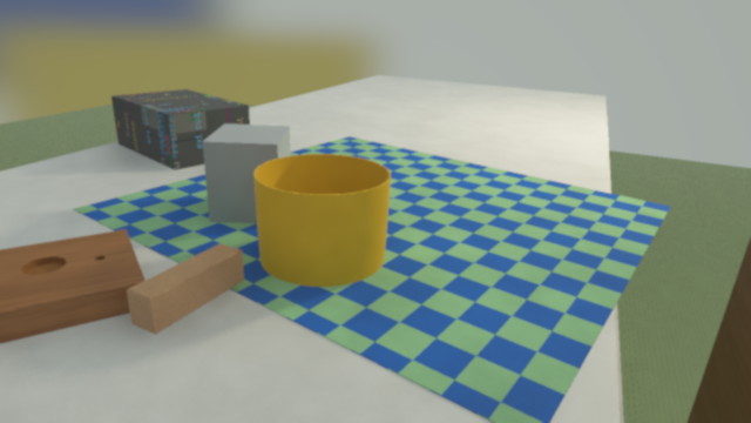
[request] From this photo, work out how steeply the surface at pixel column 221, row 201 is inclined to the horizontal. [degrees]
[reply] 90
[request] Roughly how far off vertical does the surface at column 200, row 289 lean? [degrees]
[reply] 0
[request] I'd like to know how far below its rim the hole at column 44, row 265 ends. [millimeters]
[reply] 4
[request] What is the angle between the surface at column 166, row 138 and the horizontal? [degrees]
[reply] 89
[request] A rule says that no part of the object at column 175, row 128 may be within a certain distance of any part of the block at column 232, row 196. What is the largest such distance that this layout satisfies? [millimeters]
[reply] 93
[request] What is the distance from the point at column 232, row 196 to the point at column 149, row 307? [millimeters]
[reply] 140
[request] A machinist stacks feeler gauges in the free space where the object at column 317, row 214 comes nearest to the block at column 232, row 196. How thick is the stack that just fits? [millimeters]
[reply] 20
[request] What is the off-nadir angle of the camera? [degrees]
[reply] 68
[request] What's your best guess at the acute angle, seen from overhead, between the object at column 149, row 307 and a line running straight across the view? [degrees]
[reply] 62
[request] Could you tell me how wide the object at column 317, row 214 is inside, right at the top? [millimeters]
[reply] 81
